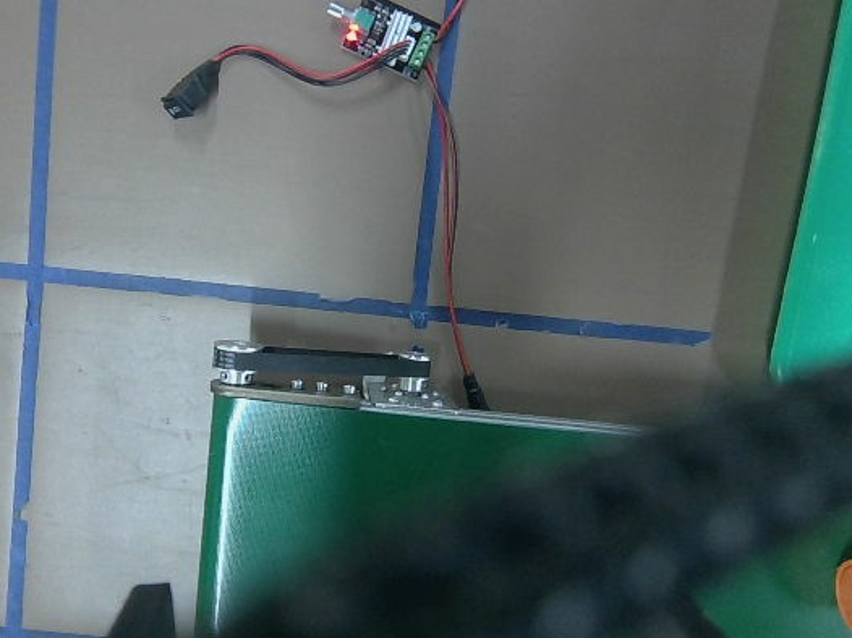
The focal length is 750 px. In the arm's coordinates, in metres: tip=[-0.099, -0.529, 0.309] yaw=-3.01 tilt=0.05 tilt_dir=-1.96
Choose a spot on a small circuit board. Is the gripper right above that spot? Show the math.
Small circuit board: at (383, 23)
Where the gripper would land: (355, 401)
Offset right in the picture ~ 0.021 m
Offset up in the picture ~ 0.214 m
Picture right, in the arm's axes = (cos(yaw), sin(yaw)) = (cos(-3.01), sin(-3.01)) = (-0.991, -0.131)
Picture up, in the arm's axes = (-sin(yaw), cos(yaw)) = (0.131, -0.991)
Move = offset right * picture right + offset up * picture up = 0.021 * (-0.991, -0.131) + 0.214 * (0.131, -0.991) = (0.007, -0.215) m
Target = tip + move = (-0.099, -0.529) + (0.007, -0.215) = (-0.092, -0.744) m
Distance to move = sqrt(0.007**2 + (-0.215)**2) = 0.215 m
Lined up (within 0.02 m)? 0.215 >= 0.02, so no
